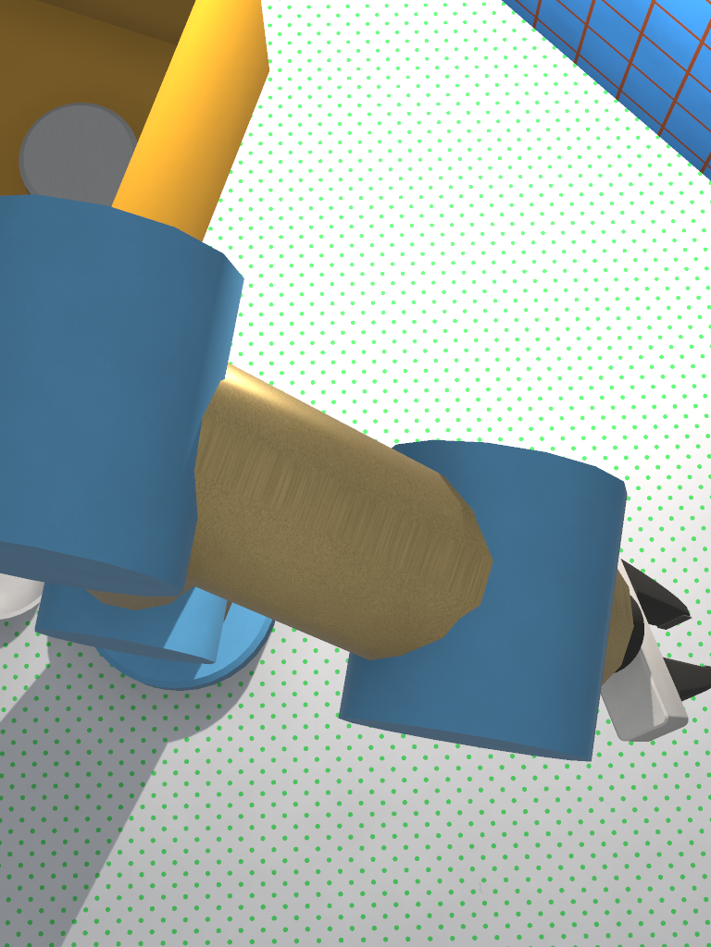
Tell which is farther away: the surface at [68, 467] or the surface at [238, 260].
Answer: The surface at [238, 260]
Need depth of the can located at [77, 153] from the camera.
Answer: 1.036 metres
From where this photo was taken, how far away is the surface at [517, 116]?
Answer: 1.083 metres
